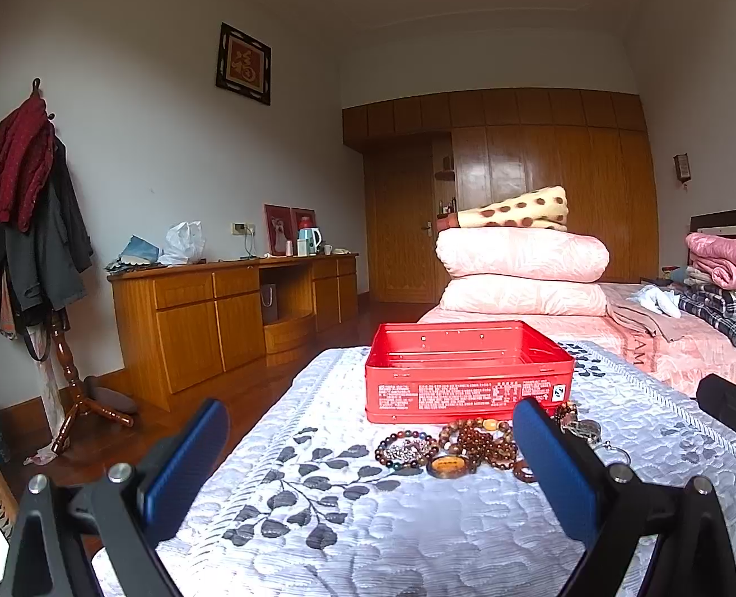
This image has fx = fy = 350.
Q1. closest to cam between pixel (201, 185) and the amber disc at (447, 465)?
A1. The amber disc at (447, 465).

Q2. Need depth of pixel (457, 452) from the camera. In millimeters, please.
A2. Approx. 293 mm.

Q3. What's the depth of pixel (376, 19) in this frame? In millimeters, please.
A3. Approx. 3078 mm.

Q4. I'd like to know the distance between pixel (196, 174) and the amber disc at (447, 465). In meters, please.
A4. Approx. 2.400 m.

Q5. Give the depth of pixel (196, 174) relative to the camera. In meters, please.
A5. Approx. 2.054 m.

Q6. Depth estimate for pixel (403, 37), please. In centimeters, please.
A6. Approx. 339.0 cm.

